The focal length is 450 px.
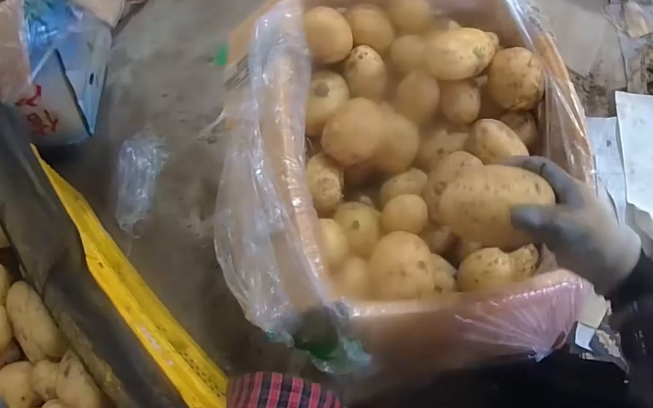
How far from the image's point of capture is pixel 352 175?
656 mm

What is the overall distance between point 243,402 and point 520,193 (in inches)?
11.58

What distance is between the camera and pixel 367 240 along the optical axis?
587 millimetres

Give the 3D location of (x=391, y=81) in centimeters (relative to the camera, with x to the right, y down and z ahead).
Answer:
(9.4, -18.3, 65.2)

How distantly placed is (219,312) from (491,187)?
60.5cm

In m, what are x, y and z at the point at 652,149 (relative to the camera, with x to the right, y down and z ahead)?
(0.588, -0.104, 0.663)

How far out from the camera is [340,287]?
556 mm

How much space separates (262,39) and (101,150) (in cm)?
53.6

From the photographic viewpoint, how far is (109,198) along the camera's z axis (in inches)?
33.95

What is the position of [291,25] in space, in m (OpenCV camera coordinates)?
(-0.050, -0.226, 0.544)

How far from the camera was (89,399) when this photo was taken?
0.36 meters

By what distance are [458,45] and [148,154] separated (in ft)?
2.01

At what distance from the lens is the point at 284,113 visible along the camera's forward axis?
1.638 feet

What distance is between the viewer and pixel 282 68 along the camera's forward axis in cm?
51.8

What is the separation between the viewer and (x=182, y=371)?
52.1cm

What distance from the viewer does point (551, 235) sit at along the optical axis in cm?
33.1
